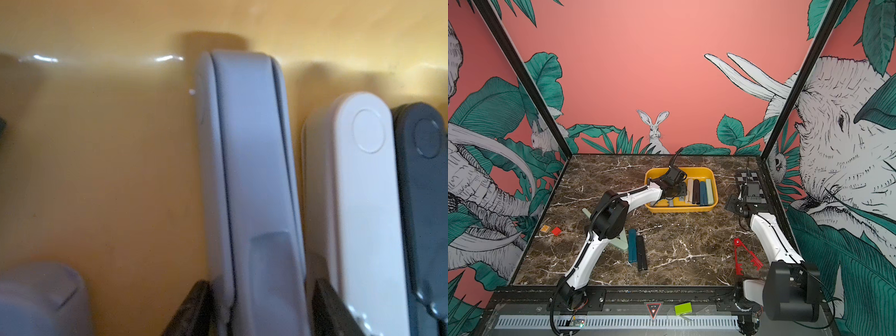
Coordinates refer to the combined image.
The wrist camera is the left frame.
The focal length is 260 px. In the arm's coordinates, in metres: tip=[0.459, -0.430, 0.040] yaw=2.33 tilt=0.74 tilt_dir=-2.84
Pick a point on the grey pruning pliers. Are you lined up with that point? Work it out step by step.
Grey pruning pliers: pixel (248, 161)
Where the gripper would land if lowered vertically: (260, 293)
Offset right in the picture: about -0.014 m
Offset up in the picture: about 0.042 m
Picture right, in the arm's axes = (cos(yaw), sin(yaw)) = (cos(2.33), sin(2.33)) = (-0.688, 0.725)
Picture up, in the arm's axes = (-sin(yaw), cos(yaw)) = (-0.725, -0.688)
Move = offset right * picture right + offset up * picture up = -0.014 * (-0.688, 0.725) + 0.042 * (-0.725, -0.688) = (-0.021, -0.039) m
New position = tip + move = (0.459, -0.430) + (-0.021, -0.039) = (0.438, -0.469) m
Length of the move = sqrt((-0.021)^2 + (-0.039)^2) = 0.044 m
Lined up (within 0.02 m)? 0.044 >= 0.02, so no
